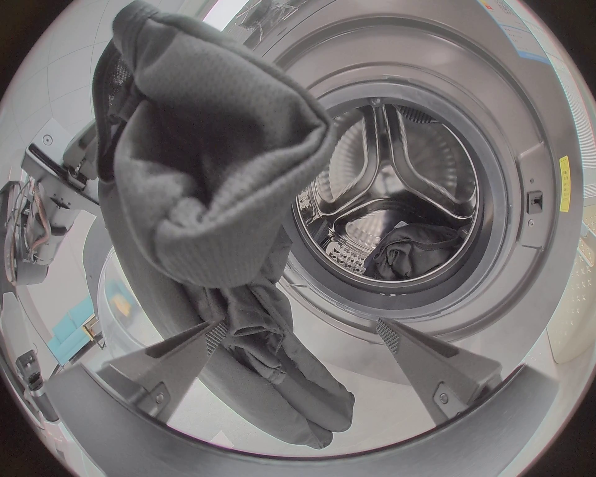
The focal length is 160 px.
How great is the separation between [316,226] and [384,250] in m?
0.254

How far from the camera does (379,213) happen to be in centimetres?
43.8

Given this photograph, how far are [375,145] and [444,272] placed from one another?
32.9cm

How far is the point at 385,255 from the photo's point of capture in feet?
0.942

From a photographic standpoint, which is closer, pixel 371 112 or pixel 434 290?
pixel 434 290

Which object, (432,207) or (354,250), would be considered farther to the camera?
(354,250)

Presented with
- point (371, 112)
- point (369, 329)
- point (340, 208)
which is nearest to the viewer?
point (369, 329)

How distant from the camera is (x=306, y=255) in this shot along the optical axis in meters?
0.314

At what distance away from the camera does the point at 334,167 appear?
1.535ft

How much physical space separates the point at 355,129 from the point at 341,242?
361mm

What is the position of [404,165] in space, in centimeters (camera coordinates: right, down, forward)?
(25.6, -17.6, 32.9)

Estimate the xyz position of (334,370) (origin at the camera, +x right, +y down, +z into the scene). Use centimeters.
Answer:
(11.0, 40.6, 40.6)

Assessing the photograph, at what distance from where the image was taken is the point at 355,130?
0.375 m

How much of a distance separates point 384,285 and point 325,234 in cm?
28.2

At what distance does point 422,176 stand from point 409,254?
220 mm

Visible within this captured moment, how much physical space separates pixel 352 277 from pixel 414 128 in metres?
0.383

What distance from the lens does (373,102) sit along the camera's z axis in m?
0.118

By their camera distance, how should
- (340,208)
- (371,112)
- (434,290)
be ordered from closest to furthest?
(434,290), (371,112), (340,208)

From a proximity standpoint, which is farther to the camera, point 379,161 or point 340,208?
point 340,208

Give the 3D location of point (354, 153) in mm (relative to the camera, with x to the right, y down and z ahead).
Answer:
(156, -237, 403)

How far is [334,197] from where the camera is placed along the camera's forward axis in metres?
0.512

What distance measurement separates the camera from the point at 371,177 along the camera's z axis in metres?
0.392

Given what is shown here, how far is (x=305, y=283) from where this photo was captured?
12.12 inches
